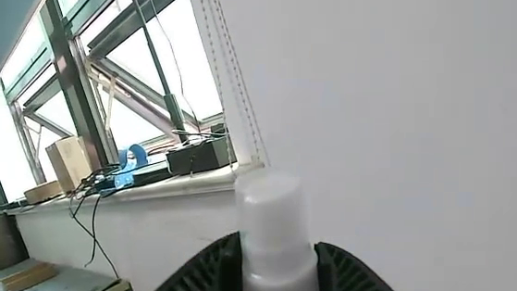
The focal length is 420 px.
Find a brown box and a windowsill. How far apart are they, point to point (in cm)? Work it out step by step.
Brown box: pixel (69, 163), depth ≈ 139.6 cm
Windowsill: pixel (186, 183), depth ≈ 85.6 cm
Offset in the image plane ≈ 54.1 cm
Depth offset = 139.6 - 85.6 = 54.0 cm
Distance = sqrt(offset in the image plane^2 + depth offset^2) = sqrt(54.1^2 + 54.0^2) = 76.4 cm
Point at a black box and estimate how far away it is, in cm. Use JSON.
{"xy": [199, 158], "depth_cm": 89.1}
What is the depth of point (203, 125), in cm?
110.4
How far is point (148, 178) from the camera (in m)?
1.04
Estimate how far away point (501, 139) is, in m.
0.44
